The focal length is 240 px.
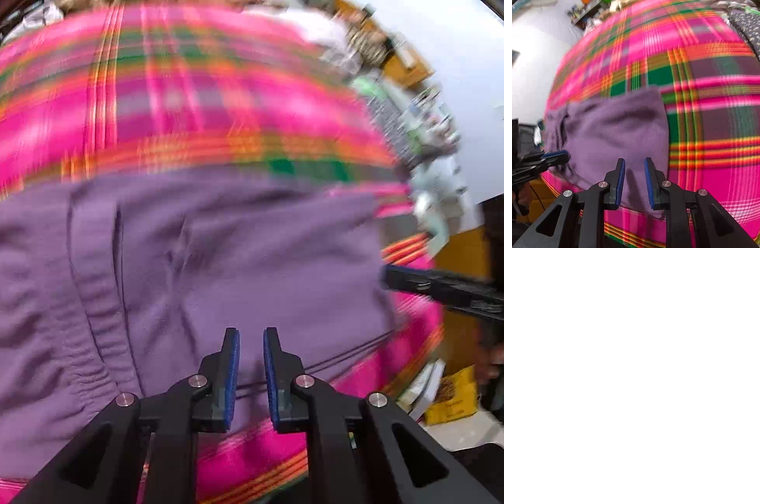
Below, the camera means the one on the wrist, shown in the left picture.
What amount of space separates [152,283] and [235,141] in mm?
142

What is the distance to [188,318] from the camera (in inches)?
5.39

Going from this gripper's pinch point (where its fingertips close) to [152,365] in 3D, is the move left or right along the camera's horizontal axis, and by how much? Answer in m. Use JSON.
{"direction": "left", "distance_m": 0.060}

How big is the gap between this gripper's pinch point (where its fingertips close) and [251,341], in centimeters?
2.8

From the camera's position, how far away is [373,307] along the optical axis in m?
0.206

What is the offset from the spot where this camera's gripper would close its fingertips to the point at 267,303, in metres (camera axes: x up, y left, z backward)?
(0.009, -0.011, -0.034)

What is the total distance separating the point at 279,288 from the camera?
0.553 feet

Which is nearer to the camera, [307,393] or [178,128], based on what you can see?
[307,393]

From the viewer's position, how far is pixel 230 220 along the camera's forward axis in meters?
0.159

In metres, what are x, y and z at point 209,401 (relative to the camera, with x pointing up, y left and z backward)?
(-0.045, 0.013, -0.062)

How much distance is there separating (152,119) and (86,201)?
9.9 cm

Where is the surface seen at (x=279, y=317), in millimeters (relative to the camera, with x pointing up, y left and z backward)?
(-46, -19, -162)

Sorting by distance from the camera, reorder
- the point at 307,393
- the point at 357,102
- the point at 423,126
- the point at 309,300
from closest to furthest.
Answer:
the point at 307,393
the point at 309,300
the point at 357,102
the point at 423,126

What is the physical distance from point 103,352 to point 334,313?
170mm

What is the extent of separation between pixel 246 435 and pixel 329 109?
37.9cm

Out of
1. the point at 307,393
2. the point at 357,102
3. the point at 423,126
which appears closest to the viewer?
the point at 307,393

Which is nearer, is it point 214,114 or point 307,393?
point 307,393

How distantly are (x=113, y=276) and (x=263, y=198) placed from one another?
0.116 metres

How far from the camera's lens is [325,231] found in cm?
19.2

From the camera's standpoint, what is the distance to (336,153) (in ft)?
0.819

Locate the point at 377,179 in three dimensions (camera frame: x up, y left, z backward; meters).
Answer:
(0.100, -0.167, -0.276)

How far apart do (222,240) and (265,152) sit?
105 millimetres

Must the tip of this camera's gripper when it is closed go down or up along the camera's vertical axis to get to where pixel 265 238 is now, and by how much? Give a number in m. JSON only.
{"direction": "up", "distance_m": 0.054}

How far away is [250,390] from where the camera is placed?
0.480ft

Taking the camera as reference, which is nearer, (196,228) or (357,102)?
(196,228)

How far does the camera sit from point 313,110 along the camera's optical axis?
10.12 inches

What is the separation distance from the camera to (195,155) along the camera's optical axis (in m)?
0.179
